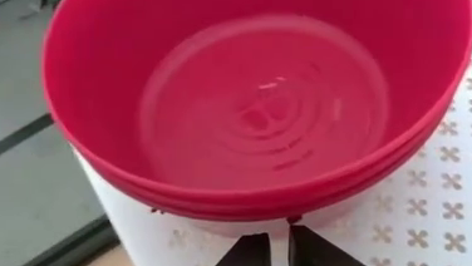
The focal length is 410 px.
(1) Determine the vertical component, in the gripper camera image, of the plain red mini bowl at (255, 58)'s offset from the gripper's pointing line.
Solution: Just 0.043 m up.
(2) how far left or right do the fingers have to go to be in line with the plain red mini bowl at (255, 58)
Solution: 0.003 m left.
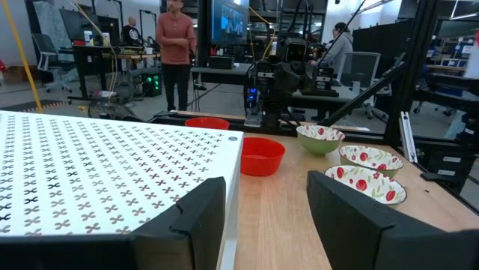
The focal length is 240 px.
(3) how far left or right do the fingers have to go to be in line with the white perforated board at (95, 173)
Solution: 0.117 m left.
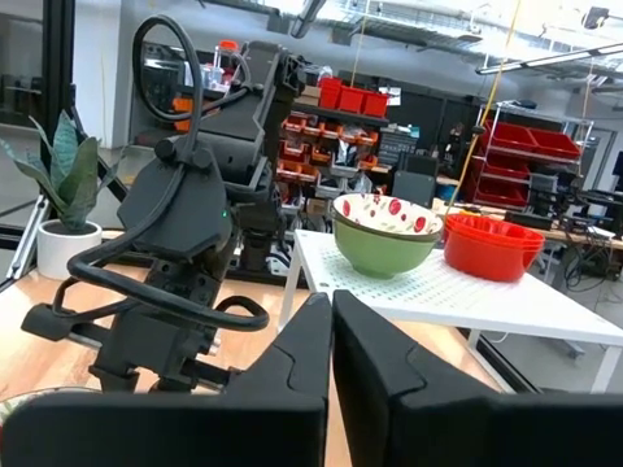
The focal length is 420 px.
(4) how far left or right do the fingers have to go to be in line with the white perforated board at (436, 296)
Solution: 0.149 m right.
